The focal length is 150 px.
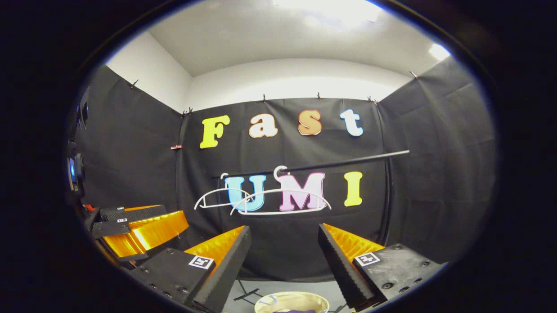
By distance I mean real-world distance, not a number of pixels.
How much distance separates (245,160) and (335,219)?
2.738 feet

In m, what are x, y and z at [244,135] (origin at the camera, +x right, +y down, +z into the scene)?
(-0.262, -0.186, 1.087)

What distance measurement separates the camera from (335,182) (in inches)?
38.27

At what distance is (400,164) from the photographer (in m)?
0.83

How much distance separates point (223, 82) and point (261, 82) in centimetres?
56.6

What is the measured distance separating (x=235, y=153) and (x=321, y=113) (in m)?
0.79

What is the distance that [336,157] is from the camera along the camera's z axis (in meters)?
1.02

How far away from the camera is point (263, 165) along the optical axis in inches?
40.30

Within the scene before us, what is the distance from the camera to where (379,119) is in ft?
3.51

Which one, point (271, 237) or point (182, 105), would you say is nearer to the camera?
point (271, 237)

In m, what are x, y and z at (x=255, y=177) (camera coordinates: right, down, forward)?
(-0.164, 0.170, 1.011)

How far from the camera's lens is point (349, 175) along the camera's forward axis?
0.97 meters

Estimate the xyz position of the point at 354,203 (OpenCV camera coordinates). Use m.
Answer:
(0.574, 0.400, 0.920)

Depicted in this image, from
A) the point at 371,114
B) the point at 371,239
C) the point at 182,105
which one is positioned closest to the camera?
the point at 371,239

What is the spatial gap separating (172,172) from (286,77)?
1802mm

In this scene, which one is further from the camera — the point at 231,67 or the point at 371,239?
the point at 231,67

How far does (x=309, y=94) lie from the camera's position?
4.012ft

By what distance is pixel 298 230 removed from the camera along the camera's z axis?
902mm

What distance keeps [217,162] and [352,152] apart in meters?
1.06

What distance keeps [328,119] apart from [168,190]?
147.8 centimetres

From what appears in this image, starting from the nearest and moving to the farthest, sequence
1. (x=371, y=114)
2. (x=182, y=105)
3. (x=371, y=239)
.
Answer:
(x=371, y=239) < (x=371, y=114) < (x=182, y=105)

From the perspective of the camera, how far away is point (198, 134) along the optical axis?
1.10 meters

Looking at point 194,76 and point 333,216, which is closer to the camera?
point 333,216
